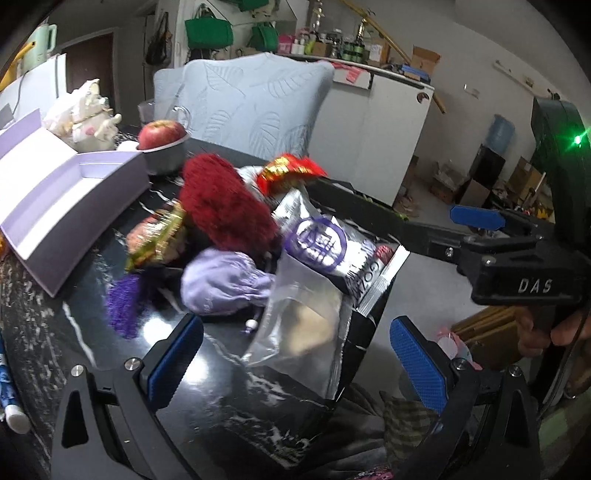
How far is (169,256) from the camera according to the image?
158 millimetres

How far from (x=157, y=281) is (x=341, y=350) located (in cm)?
16.2

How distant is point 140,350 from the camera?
0.433 ft

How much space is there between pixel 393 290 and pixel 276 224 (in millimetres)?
1093

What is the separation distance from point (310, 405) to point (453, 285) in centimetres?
148.7

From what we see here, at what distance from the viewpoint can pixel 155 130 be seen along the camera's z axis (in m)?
0.248

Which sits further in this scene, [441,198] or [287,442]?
[441,198]

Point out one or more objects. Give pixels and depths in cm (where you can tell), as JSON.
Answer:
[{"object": "lilac drawstring pouch", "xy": [221, 284], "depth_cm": 15.2}, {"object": "red-gold packet", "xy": [291, 173], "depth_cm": 20.2}, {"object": "silver snack packet", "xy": [324, 246], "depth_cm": 18.7}, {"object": "pale blue pillow", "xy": [255, 108], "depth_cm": 45.0}, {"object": "black marble table", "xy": [228, 398], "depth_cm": 12.3}, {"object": "open lavender box", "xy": [74, 184]}]

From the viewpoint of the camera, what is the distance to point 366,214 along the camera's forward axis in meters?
0.285

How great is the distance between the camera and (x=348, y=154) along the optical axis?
1.495 m

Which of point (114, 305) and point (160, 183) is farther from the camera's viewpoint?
point (160, 183)

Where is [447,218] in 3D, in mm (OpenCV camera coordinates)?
(1408, -290, 1738)

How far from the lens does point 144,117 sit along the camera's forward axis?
0.996ft

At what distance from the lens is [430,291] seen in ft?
3.732

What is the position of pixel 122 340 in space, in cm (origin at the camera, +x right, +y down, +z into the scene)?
(-13.8, 7.3, 13.3)

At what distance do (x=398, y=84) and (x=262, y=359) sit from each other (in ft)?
5.126

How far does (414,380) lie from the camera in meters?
0.074

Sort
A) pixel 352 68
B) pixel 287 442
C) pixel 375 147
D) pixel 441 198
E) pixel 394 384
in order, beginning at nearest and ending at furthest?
pixel 287 442, pixel 394 384, pixel 352 68, pixel 375 147, pixel 441 198
